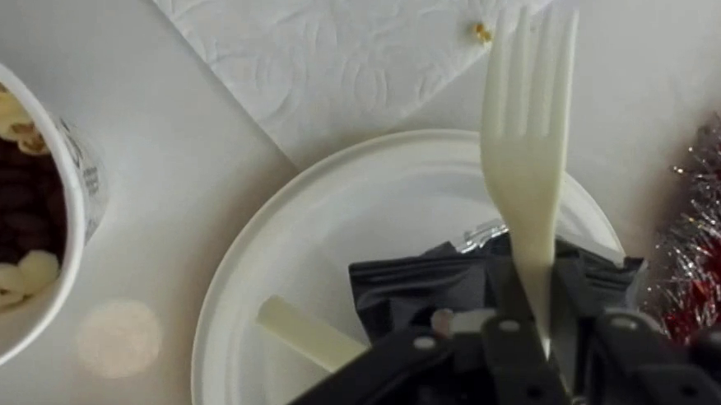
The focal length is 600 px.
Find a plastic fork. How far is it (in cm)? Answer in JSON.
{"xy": [529, 161], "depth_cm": 17.6}
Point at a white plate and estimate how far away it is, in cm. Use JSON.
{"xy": [323, 243], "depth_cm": 28.0}
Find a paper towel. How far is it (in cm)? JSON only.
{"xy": [355, 22], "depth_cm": 27.2}
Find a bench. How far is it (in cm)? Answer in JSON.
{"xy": [636, 96], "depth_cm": 32.4}
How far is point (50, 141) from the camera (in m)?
0.15
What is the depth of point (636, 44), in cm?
31.8
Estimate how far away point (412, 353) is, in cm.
11.6
